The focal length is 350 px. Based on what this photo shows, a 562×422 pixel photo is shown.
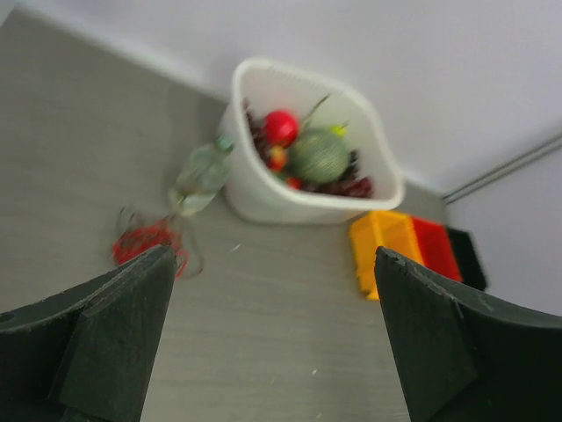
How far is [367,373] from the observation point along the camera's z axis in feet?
2.01

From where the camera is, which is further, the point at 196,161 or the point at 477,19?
the point at 477,19

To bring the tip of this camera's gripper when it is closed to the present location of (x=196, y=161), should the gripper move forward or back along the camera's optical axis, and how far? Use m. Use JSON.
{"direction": "forward", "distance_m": 0.316}

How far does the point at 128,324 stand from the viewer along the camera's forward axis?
10.3cm

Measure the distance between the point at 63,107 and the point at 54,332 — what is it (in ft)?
1.87

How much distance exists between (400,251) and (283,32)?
1.644 ft

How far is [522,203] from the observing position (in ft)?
2.91

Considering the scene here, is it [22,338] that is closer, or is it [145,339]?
[22,338]

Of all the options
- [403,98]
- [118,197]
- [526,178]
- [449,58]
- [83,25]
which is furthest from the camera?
[526,178]

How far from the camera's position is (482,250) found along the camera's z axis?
0.94 m

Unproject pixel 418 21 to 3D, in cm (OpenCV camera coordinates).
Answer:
(24.8, -34.7, 61.9)

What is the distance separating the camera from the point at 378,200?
2.174ft

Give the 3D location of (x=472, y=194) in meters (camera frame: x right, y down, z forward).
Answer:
(0.566, -0.054, 1.014)

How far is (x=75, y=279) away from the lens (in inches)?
17.10

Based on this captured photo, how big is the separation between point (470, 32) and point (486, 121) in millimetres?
263

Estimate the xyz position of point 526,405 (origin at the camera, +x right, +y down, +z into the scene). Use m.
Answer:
(0.045, 0.036, 0.063)

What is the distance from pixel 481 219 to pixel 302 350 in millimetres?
701

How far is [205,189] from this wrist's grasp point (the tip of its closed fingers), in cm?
36.0

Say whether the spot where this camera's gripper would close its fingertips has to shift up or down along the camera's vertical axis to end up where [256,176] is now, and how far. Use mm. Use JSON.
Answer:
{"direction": "up", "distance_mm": 70}

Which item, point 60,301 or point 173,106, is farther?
point 173,106

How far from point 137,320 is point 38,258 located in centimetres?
40.4

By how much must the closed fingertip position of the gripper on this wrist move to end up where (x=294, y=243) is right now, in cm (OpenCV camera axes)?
(2.7, 3.9, 50.3)

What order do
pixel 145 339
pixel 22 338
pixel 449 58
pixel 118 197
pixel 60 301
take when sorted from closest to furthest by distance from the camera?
pixel 22 338 → pixel 60 301 → pixel 145 339 → pixel 118 197 → pixel 449 58

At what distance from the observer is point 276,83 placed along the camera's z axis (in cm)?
64.3

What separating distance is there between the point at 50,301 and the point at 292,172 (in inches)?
23.38

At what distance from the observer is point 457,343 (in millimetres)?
82

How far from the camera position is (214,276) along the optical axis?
0.54 m
